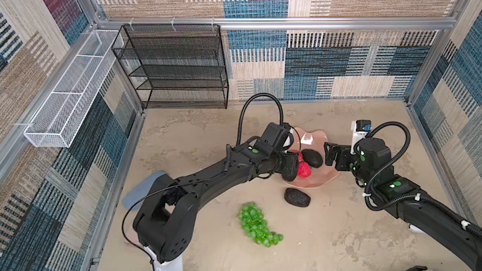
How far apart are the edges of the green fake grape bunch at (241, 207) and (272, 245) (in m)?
0.143
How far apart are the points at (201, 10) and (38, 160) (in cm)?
64.0
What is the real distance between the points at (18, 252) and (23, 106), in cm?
34.0
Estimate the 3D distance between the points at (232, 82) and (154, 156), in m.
0.427
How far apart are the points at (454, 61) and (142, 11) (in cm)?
108.0
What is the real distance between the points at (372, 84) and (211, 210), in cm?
83.7
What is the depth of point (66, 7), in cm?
82.7
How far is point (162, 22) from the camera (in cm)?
95.7
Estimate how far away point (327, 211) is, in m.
0.925
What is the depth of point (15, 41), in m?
0.654
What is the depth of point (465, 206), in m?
0.957
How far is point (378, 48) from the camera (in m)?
1.087
